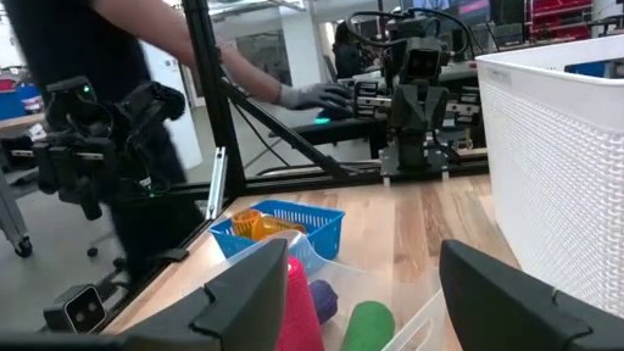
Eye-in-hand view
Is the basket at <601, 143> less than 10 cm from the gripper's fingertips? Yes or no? No
